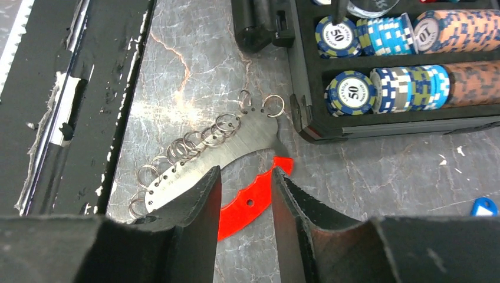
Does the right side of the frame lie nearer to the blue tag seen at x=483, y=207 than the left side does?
yes
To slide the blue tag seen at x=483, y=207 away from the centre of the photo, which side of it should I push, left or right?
left
